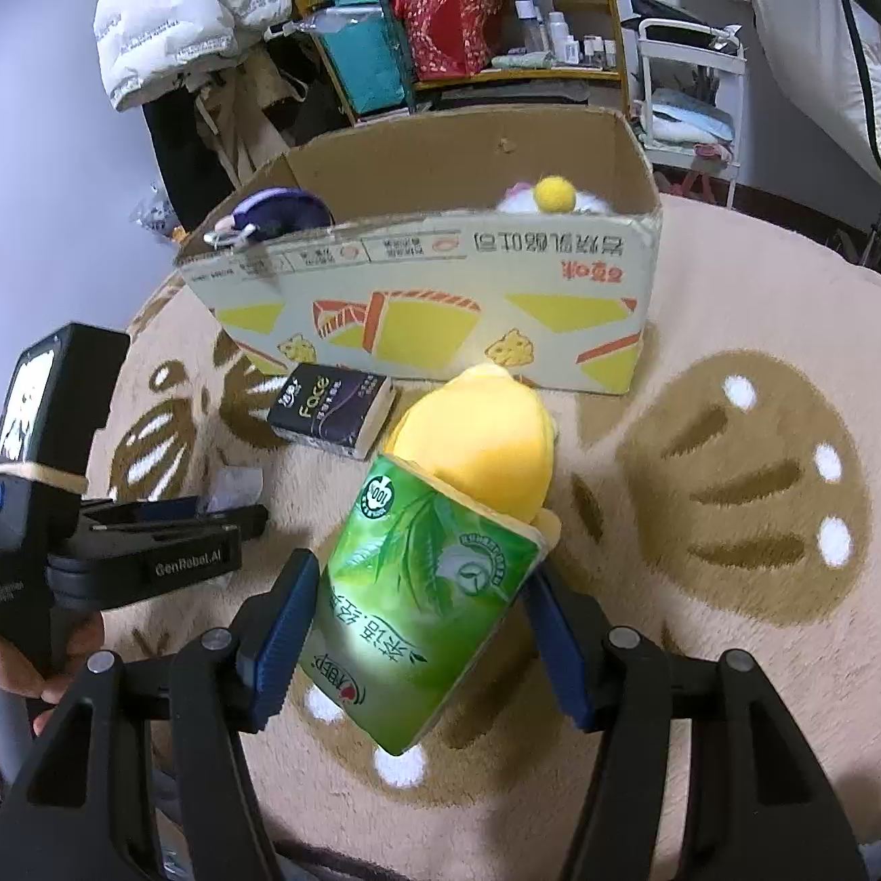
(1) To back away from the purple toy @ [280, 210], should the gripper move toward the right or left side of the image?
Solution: right
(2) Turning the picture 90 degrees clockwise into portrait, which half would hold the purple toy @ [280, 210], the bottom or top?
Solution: top
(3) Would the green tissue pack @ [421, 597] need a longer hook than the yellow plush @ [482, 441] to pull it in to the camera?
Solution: no
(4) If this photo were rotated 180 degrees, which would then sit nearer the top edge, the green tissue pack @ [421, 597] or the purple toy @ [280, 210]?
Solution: the green tissue pack
